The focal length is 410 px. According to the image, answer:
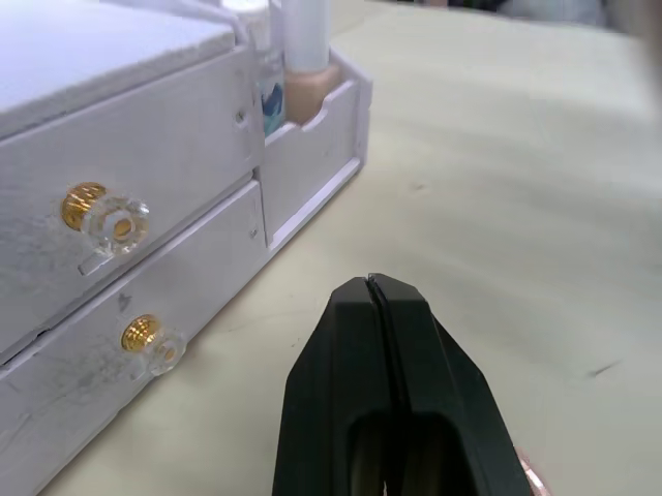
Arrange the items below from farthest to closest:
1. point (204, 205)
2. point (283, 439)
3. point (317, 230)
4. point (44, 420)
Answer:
1. point (317, 230)
2. point (204, 205)
3. point (44, 420)
4. point (283, 439)

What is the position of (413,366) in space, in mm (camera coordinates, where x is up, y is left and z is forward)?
(-19, -13, 64)

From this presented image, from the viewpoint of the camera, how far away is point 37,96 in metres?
0.092

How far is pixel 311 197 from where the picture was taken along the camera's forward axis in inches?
9.70

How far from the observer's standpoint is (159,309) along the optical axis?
0.150 m

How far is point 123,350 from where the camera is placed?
0.142m

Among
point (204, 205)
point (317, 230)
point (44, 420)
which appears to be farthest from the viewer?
point (317, 230)

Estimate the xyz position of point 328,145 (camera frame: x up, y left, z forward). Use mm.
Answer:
(60, 0, 242)

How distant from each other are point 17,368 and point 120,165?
0.061 m

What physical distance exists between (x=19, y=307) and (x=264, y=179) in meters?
0.109

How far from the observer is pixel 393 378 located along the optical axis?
0.207ft

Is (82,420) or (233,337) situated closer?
(82,420)

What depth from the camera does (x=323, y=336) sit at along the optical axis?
2.90 inches

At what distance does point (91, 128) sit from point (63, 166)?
0.012 m

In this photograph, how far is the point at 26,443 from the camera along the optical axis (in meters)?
0.120

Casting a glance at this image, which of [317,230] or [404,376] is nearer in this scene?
[404,376]

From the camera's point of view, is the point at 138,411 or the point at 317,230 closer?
the point at 138,411

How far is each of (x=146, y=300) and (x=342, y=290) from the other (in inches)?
3.51

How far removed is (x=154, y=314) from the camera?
0.149 m

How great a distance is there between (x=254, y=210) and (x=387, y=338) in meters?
0.126

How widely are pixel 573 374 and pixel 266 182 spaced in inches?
6.25

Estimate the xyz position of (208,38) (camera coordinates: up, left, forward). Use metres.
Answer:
(0.066, 0.038, 0.129)

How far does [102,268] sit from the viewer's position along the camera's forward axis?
0.400ft
